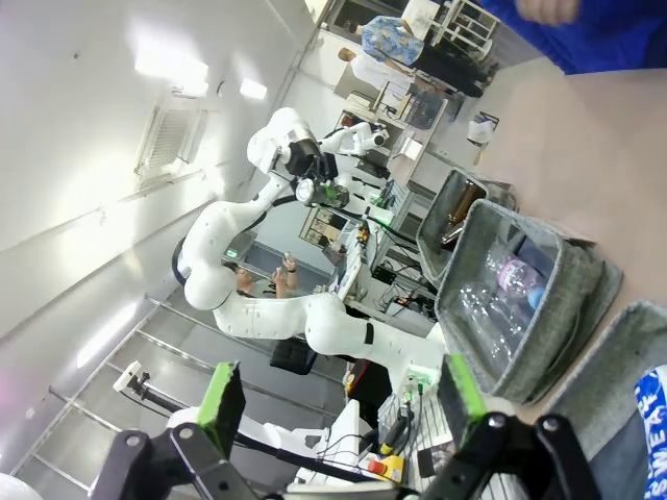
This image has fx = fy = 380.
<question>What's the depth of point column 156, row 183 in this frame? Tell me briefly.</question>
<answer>Measured from the camera, point column 156, row 183 is 306cm away.</answer>
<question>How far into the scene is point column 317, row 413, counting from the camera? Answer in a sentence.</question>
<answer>From the look of it, point column 317, row 413 is 371cm from the camera.</answer>
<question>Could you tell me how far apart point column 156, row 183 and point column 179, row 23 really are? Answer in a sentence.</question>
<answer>The estimated distance from point column 179, row 23 to point column 156, row 183 is 142cm.</answer>
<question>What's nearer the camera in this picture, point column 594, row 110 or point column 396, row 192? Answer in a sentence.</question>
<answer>For point column 594, row 110 versus point column 396, row 192, closer to the camera is point column 594, row 110.</answer>
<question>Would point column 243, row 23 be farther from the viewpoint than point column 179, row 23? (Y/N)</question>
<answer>Y</answer>
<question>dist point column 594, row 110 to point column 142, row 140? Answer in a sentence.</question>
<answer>The distance of point column 594, row 110 from point column 142, row 140 is about 295cm.</answer>
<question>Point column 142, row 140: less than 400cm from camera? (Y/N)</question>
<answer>Y</answer>
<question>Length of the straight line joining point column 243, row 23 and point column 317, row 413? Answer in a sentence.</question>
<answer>Point column 243, row 23 and point column 317, row 413 sit about 407cm from each other.</answer>
